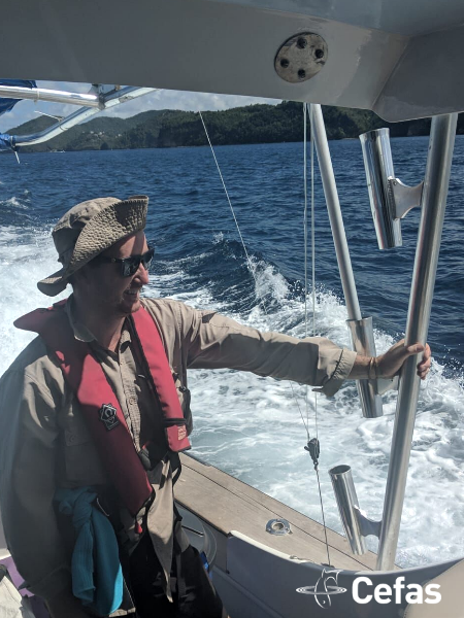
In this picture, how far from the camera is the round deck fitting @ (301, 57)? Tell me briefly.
Maybe 1.72 m.
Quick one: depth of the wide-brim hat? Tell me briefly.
2.08 m or so.
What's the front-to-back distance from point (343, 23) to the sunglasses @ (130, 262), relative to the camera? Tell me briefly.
That's about 0.45 m.
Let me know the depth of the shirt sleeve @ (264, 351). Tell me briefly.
2.39 m, roughly.
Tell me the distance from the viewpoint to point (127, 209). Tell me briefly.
Somewhere near 2.11 m.
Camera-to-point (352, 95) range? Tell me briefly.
Roughly 1.84 m from the viewpoint.
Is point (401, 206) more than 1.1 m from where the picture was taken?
Yes
